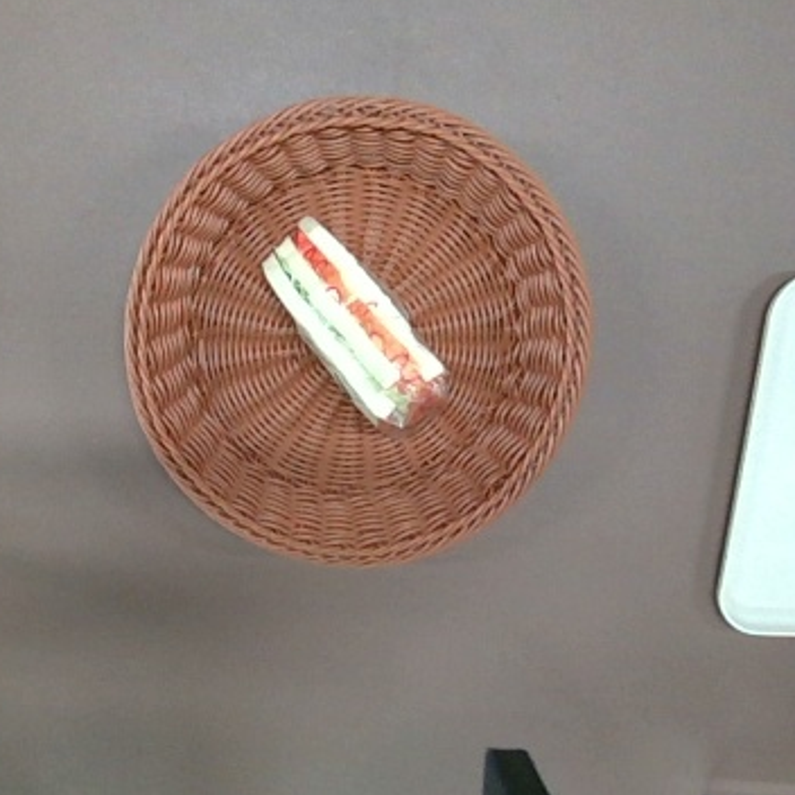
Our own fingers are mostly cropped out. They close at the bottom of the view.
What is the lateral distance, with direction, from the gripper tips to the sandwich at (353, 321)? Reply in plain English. In the left-right direction, the sandwich at (353, 321) is displaced from the claw by 0.047 metres to the right.
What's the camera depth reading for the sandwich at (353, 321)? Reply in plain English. The z-distance from the camera to the sandwich at (353, 321) is 0.508 metres.
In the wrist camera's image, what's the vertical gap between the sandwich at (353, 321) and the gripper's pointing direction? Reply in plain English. Measured in the wrist cam image, the sandwich at (353, 321)'s vertical distance from the end effector's aim line is 0.086 metres up.
